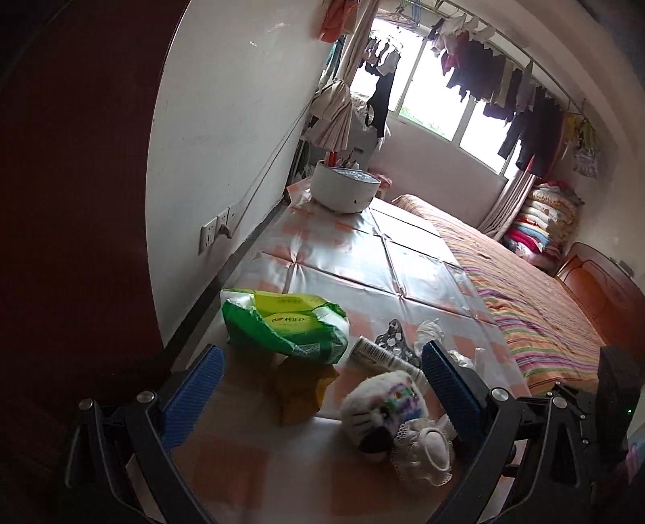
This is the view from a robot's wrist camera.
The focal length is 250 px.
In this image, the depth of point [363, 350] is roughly 269 millimeters.
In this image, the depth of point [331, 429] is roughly 201 millimeters.
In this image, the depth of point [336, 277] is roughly 420 millimeters.
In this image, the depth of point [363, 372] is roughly 273 millimeters.
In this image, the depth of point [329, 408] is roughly 221 millimeters.
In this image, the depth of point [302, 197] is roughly 702 millimeters.
